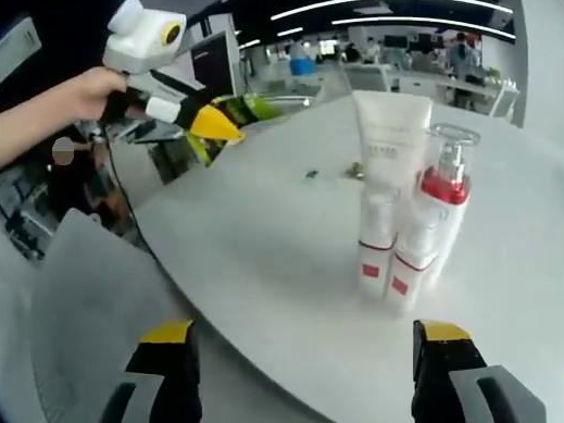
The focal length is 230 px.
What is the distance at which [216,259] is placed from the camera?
1.031ft

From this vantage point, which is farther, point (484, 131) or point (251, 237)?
point (484, 131)

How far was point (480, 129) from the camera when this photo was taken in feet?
1.75

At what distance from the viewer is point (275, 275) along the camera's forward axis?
10.65 inches

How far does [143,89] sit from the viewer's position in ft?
0.56

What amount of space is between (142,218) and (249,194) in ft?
0.90

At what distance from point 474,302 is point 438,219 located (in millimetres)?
146

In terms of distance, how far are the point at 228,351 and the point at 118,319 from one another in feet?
0.61

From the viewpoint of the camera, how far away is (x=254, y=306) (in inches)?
9.51

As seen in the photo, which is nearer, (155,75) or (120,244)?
(155,75)

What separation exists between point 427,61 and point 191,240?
4.60m

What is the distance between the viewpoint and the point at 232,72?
59.8cm

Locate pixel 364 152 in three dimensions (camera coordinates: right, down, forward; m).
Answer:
(0.066, -0.048, 0.174)

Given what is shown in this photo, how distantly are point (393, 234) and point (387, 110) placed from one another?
93mm

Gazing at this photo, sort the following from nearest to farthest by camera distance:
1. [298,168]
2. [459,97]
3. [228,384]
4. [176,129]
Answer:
1. [228,384]
2. [298,168]
3. [176,129]
4. [459,97]

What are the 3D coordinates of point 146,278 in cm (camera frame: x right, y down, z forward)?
(-22.1, 10.3, 31.3)

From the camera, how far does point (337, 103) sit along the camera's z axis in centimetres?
95.4

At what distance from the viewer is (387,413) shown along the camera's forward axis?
0.389 ft

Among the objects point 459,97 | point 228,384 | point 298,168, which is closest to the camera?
point 228,384

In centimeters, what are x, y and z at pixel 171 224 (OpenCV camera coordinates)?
(-22.0, 2.3, 42.0)

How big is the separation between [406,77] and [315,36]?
3090mm

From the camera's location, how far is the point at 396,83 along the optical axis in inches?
75.80

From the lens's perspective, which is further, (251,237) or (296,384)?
(251,237)
